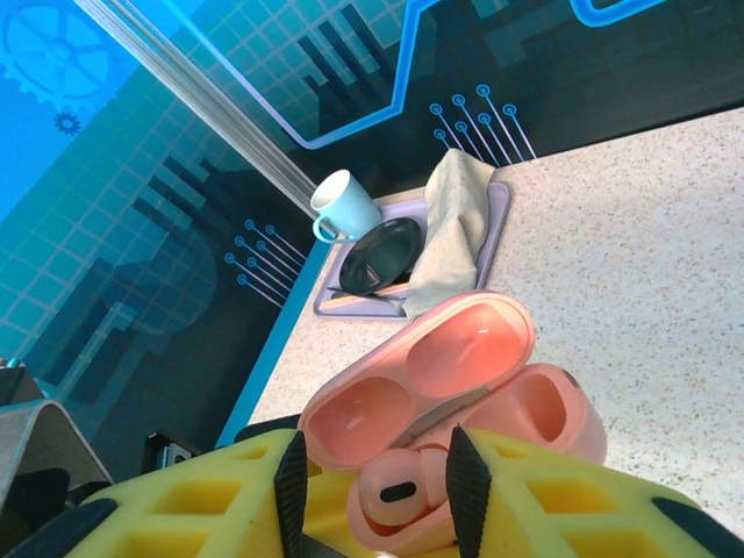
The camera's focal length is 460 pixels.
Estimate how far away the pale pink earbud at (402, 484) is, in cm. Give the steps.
True size ≈ 1.6 cm
Opposite edges: (402, 449), (402, 524)
Apparent size = 524 − 449 = 75 px
Distance = focal length × true size / apparent size = 460 × 1.6 / 75 = 9.8 cm
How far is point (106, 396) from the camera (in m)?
0.63
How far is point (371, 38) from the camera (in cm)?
57.3
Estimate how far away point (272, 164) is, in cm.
83.1
